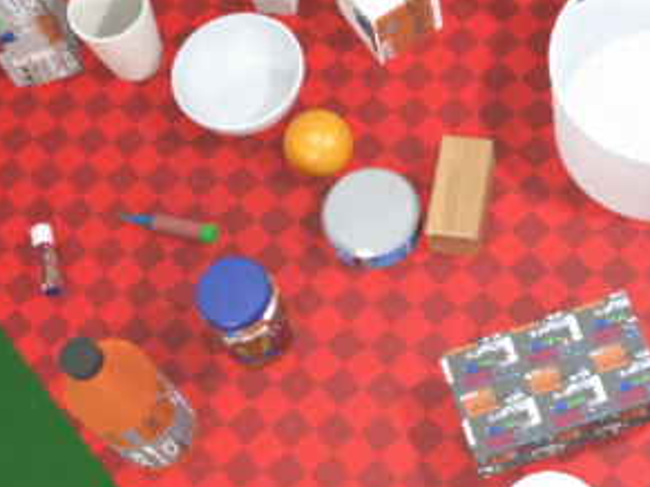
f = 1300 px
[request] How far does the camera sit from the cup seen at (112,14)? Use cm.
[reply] 124.2 cm
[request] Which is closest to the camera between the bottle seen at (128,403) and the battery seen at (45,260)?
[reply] The bottle
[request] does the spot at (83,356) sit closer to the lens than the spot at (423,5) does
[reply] Yes
